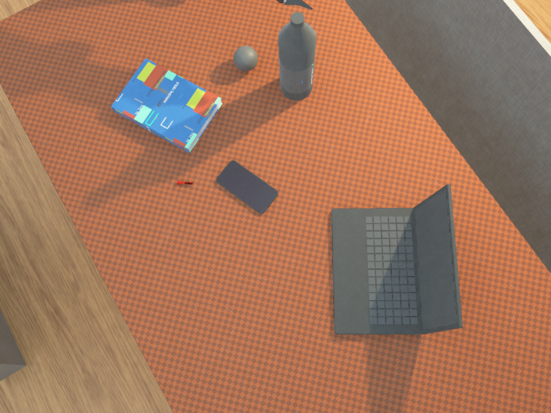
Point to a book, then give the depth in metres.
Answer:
(167, 105), 1.552 metres

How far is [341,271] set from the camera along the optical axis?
1.44 m

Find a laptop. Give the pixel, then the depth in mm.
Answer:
(396,268), 1434 mm

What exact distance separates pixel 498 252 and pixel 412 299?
0.810ft

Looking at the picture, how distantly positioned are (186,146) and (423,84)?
91.3 centimetres

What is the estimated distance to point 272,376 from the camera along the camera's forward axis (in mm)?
1383

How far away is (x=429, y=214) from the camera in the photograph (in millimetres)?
1380

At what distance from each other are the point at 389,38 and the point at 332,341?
1143 millimetres

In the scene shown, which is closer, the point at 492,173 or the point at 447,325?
the point at 447,325

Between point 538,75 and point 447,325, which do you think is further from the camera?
point 538,75

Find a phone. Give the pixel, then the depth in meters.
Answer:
(247, 186), 1.506 meters

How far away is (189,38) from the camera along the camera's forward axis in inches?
64.62

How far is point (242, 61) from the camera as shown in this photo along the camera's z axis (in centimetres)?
155.2

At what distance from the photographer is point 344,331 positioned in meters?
1.40

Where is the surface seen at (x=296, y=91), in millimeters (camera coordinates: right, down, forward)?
(54, -296, 1531)

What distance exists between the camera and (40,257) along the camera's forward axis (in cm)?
238.3

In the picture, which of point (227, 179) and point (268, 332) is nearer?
point (268, 332)

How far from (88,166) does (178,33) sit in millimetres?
447

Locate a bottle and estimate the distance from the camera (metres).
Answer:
(297, 58), 1.371 metres

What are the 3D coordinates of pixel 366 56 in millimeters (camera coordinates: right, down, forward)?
(246, -407, 1611)

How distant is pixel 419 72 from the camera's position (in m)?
1.99
